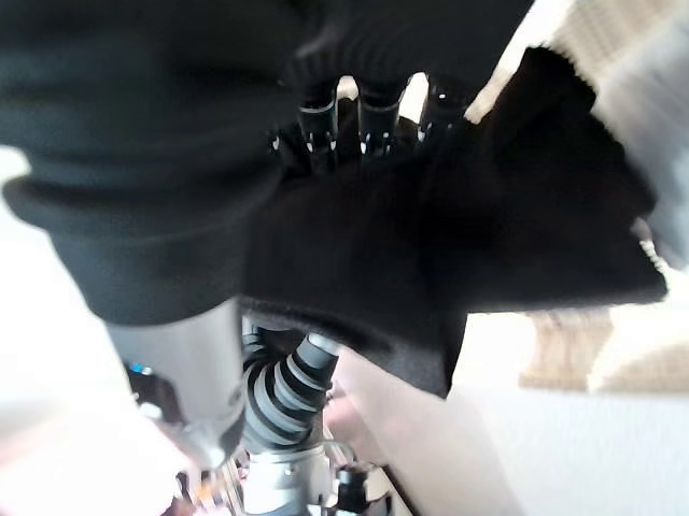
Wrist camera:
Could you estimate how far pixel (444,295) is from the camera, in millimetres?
144 mm.
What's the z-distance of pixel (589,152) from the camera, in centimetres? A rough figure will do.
14 cm.
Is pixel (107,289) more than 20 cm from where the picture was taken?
No.
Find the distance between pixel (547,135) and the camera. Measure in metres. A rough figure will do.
0.14 m.
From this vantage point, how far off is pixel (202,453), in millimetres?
127 mm.
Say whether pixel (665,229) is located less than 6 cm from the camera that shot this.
No.
